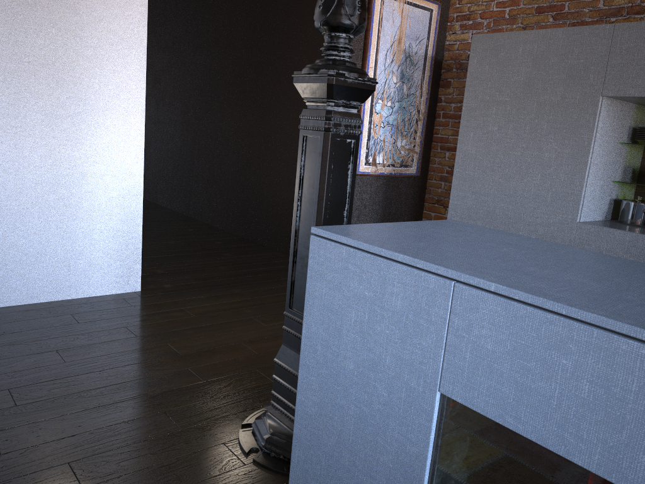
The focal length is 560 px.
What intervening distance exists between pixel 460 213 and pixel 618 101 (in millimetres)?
1178

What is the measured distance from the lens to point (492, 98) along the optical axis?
366 cm

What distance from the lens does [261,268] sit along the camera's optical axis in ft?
14.2

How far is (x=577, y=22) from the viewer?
12.8 feet

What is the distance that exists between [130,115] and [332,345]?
2335 mm

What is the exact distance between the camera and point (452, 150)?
479 centimetres

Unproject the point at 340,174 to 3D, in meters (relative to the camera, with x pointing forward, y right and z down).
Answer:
(1.78, 0.06, -0.23)

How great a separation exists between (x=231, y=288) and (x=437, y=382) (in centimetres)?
267

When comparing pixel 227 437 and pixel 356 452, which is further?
pixel 227 437

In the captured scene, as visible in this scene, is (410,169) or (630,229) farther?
(410,169)

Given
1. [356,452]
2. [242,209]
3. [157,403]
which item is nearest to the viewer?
[356,452]

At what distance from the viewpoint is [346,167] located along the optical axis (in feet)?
5.88

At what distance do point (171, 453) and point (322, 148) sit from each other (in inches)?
44.2

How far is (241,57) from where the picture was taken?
5227mm

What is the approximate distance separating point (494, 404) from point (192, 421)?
4.32 feet

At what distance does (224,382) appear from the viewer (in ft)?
7.88

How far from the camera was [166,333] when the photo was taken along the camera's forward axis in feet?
9.42

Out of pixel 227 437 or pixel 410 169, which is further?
pixel 410 169

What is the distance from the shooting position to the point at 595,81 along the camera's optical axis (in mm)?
3149

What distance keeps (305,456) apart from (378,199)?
329 cm

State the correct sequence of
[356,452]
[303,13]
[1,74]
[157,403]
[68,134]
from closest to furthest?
[356,452], [157,403], [1,74], [68,134], [303,13]

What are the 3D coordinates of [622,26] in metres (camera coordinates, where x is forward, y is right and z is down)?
(3.02, 1.62, -1.19)

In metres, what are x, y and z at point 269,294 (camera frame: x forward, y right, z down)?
(3.69, -0.35, 0.32)
